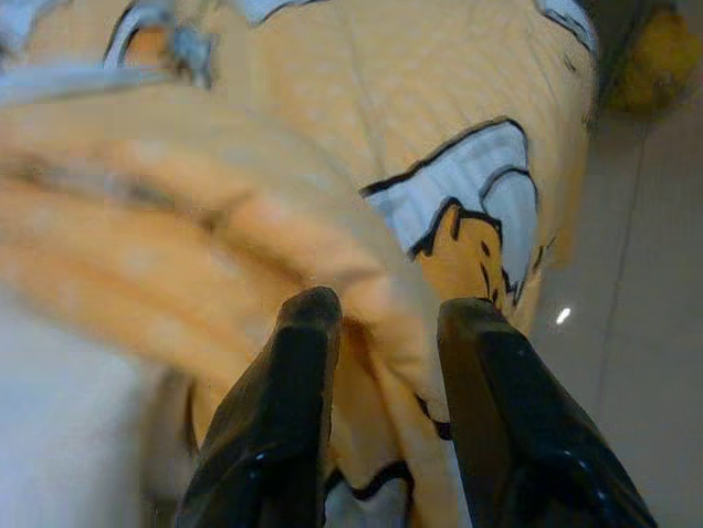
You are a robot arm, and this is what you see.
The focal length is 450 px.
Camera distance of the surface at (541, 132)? ~33.6 centimeters.
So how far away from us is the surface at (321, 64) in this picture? ~31.1 centimeters.
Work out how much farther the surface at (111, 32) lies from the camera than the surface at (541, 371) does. ~24.5 centimeters.
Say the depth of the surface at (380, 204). ~26.0 centimeters.
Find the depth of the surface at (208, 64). ~32.1 centimeters.
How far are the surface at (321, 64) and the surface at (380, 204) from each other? ~12.3 centimeters.
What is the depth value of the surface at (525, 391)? ~6.5 centimeters.
